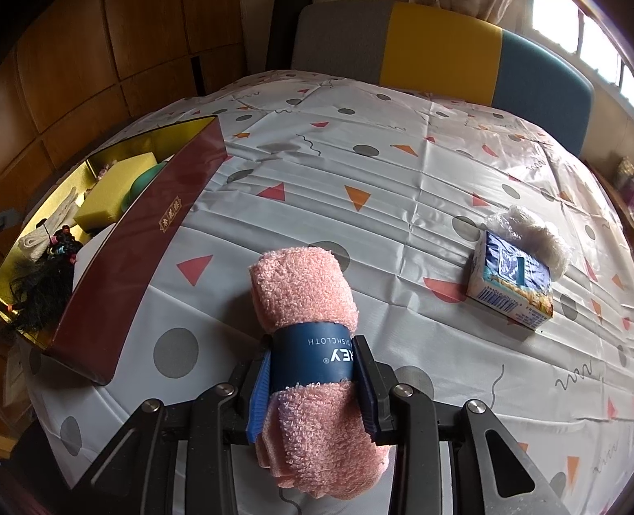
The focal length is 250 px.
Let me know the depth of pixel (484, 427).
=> Roughly 5.0 centimeters from the viewpoint.
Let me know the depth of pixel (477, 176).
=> Roughly 26.0 centimeters from the viewpoint.
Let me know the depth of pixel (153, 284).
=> Roughly 15.1 centimeters from the viewpoint.
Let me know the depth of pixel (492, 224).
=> Roughly 18.2 centimeters from the viewpoint.
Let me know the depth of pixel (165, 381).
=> Roughly 11.1 centimeters from the viewpoint.
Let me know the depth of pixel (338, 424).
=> Roughly 7.8 centimeters from the viewpoint.
